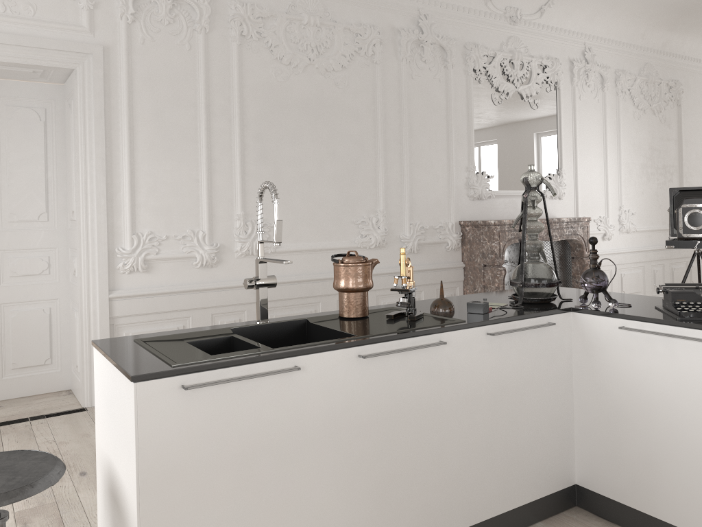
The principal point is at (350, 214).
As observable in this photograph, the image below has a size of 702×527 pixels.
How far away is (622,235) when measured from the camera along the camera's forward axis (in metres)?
7.76

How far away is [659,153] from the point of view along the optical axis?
8.24 metres

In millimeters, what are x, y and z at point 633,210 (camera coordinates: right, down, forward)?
(3687, -61, 7901)

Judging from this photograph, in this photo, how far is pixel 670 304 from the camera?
2473mm

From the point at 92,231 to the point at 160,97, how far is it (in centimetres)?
113

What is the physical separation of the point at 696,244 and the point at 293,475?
16.4ft

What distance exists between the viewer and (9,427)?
393 cm

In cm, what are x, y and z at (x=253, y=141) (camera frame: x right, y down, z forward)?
(-81, -61, 505)

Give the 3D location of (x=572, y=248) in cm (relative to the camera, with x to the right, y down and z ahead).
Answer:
(245, 37, 672)

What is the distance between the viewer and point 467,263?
20.4 ft

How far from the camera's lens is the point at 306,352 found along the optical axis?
6.49 ft

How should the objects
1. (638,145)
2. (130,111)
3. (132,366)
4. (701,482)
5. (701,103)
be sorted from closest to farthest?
(132,366) < (701,482) < (130,111) < (638,145) < (701,103)

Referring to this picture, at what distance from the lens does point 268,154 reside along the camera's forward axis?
5.12 metres

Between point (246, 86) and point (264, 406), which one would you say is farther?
point (246, 86)

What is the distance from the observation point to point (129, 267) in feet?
14.6

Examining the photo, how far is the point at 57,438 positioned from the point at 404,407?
102 inches

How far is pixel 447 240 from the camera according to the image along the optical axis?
614 cm

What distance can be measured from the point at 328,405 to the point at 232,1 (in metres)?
3.89

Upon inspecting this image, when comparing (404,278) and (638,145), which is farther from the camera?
(638,145)

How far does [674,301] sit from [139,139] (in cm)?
370

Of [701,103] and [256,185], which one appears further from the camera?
[701,103]

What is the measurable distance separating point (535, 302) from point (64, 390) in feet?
12.5

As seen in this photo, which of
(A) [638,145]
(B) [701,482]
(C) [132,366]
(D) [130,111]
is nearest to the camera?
(C) [132,366]
